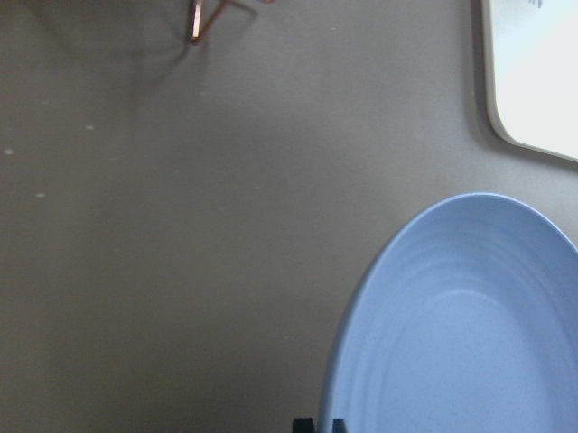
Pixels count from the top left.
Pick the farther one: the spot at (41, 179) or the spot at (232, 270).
It's the spot at (232, 270).

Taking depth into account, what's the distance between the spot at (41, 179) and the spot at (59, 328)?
Straight line: 6.7 cm.

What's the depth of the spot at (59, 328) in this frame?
The depth is 18.7 cm.

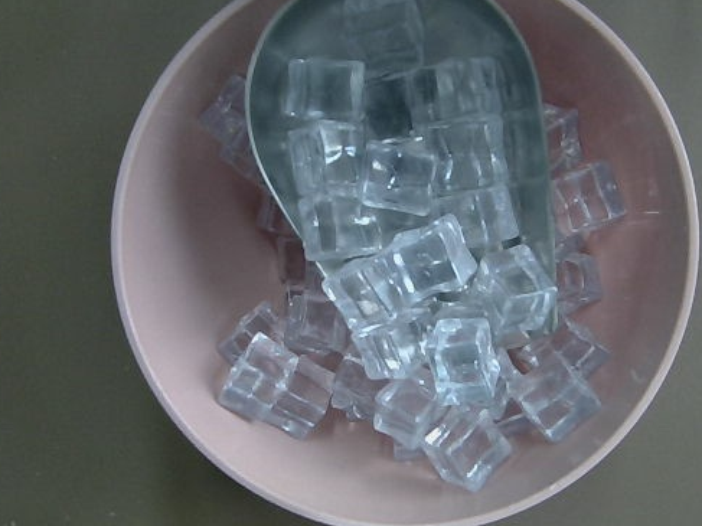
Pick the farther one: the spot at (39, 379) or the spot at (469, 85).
It's the spot at (39, 379).

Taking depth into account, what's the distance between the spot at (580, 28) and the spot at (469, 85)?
Straight line: 4.3 cm.

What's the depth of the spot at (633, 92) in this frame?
The depth is 22.9 cm.

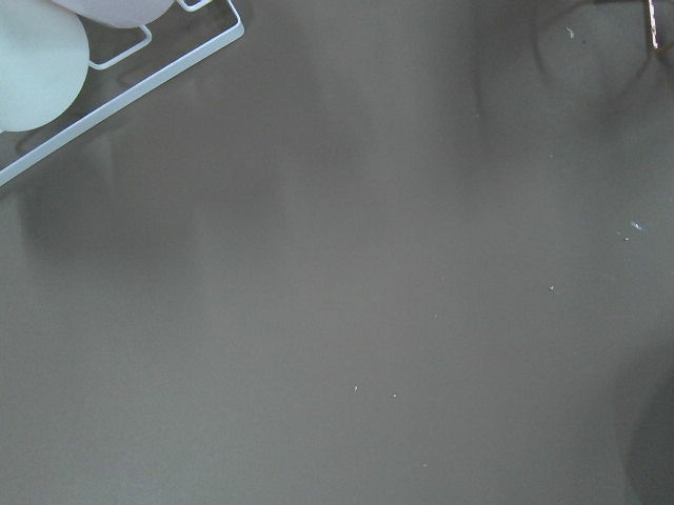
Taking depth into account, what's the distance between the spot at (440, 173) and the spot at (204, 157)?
Straight line: 15.9 cm.

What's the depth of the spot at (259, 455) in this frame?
The depth is 32.6 cm.

